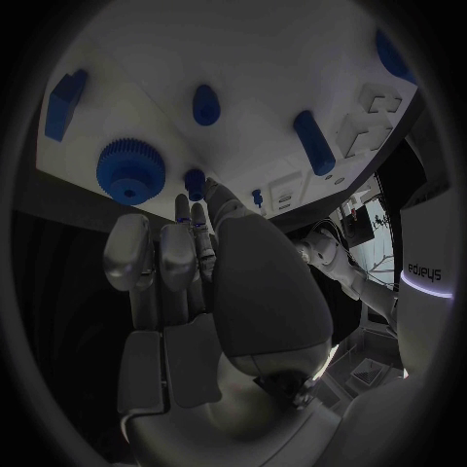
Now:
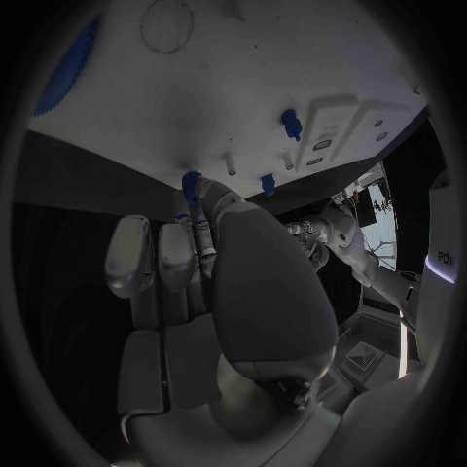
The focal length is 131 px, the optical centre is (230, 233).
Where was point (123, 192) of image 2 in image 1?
[159, 229]
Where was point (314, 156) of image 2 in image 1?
[282, 204]
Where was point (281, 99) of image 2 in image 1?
[249, 187]
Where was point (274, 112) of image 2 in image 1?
[246, 192]
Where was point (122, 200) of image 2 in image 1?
[156, 233]
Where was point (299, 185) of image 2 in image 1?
[282, 218]
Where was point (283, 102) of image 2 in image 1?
[250, 188]
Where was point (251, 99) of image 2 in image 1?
[232, 191]
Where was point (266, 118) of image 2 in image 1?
[242, 195]
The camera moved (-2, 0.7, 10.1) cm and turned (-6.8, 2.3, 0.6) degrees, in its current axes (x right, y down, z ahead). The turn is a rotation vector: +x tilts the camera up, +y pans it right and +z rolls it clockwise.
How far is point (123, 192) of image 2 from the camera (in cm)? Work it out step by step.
In image 1: (159, 229)
Lens distortion: too large to triangulate
Depth by eye ≈ 12.1 cm
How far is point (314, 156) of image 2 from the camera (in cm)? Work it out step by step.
In image 1: (282, 204)
Lens distortion: too large to triangulate
Depth by eye ≈ 14.4 cm
